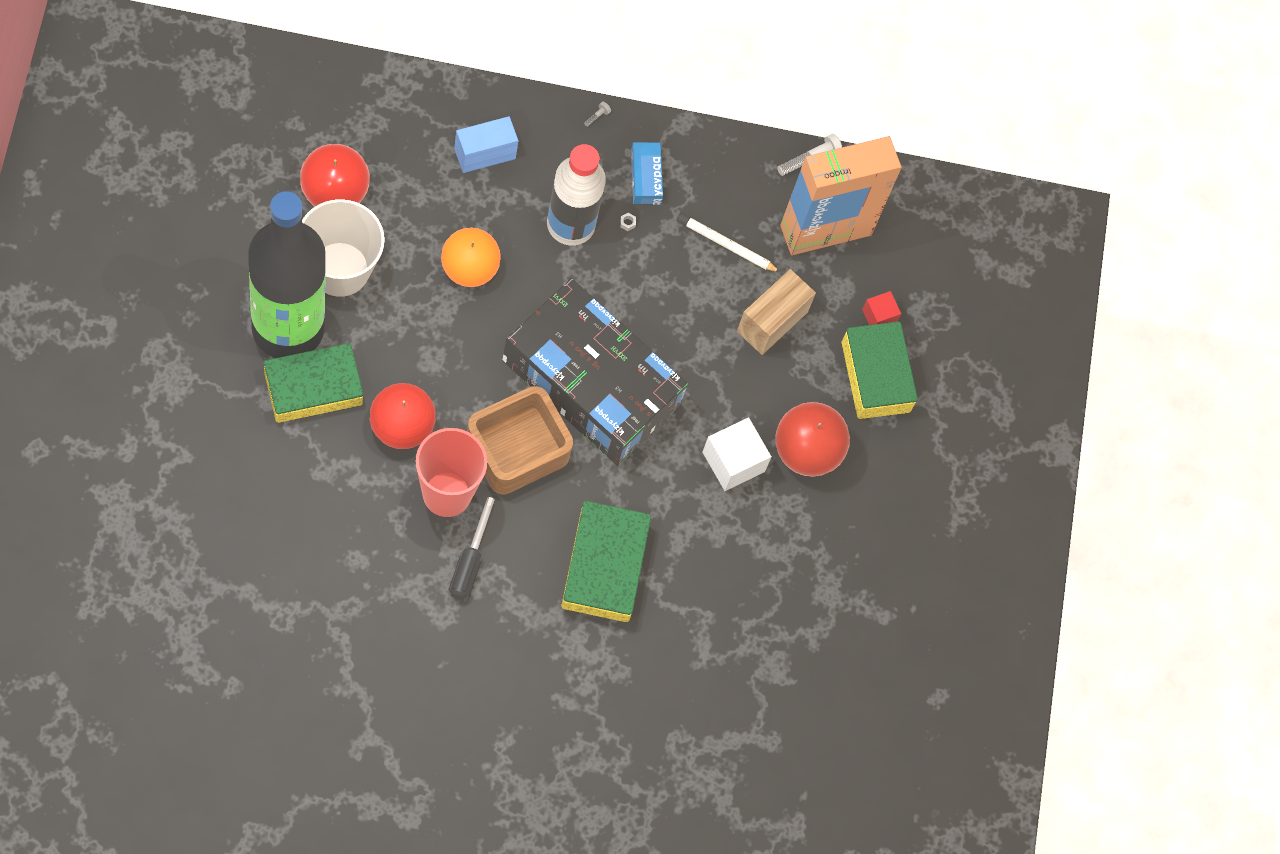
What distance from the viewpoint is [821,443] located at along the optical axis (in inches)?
116.89

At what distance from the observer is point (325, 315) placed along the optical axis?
303.3 centimetres

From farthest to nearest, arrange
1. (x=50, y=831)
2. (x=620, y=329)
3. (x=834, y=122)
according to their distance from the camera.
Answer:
1. (x=834, y=122)
2. (x=620, y=329)
3. (x=50, y=831)

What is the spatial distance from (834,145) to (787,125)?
29.33 inches

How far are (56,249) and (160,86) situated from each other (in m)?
0.219

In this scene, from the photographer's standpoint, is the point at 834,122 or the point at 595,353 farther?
the point at 834,122

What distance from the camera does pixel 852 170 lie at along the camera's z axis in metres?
2.967

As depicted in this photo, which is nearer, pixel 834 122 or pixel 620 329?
pixel 620 329

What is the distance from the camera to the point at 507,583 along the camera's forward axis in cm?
295.2

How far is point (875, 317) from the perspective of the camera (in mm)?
3070

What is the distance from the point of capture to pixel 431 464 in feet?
9.673

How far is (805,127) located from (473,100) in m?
0.848

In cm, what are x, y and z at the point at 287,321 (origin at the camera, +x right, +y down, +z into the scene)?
(-35.6, -10.7, 291.3)

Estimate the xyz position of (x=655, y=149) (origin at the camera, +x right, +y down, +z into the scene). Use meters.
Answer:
(0.017, -0.300, 3.118)

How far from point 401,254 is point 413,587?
1.216 ft

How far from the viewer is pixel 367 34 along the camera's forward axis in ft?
12.671

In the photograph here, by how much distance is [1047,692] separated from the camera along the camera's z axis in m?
2.973
